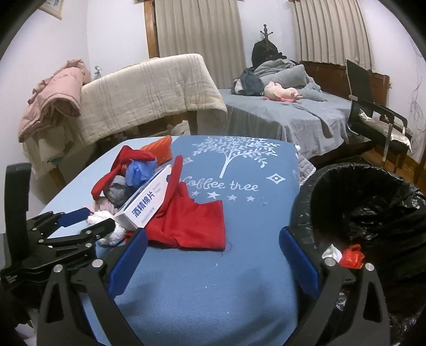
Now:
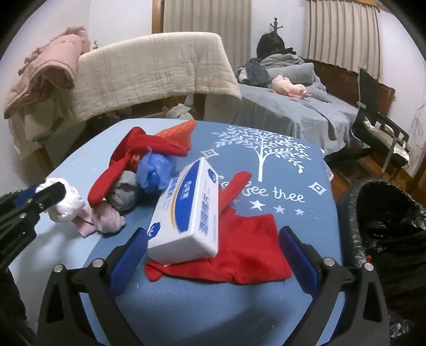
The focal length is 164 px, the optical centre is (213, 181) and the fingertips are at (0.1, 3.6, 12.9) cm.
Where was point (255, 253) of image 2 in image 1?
[200, 228]
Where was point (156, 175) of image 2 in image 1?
[134, 176]
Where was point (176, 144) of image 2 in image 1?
[150, 154]
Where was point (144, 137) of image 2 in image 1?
[129, 151]
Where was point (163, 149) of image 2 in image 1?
[140, 158]
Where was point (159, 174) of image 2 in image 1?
[139, 176]
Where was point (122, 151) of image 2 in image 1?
[116, 163]
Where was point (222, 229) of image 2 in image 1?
[178, 212]
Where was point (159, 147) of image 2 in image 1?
[137, 157]
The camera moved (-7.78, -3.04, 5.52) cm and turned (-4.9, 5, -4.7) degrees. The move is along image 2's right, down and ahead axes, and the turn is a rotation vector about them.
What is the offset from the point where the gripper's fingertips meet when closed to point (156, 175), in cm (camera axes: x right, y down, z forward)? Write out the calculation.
Same point in image 1: (134, 176)
Lens distortion: too large to triangulate
Depth by eye ≈ 15.7 cm
Right of the camera ≈ -5.7 cm
Down from the camera ≈ -0.6 cm
Offset = (right, down, depth) - fingertips = (-5.7, -0.6, 15.7) - (0.1, 3.6, 12.9) = (-5.8, -4.2, 2.8) cm
Between the fingers? no
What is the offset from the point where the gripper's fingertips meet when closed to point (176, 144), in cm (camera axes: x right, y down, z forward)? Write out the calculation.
Same point in image 1: (150, 154)
Lens distortion: too large to triangulate
Depth by eye ≈ 16.6 cm
Right of the camera ≈ -3.9 cm
Down from the camera ≈ -3.9 cm
Offset = (right, down, depth) - fingertips = (-3.9, -3.9, 16.6) - (0.1, 3.6, 12.9) = (-4.0, -7.5, 3.7) cm
Between the fingers? no
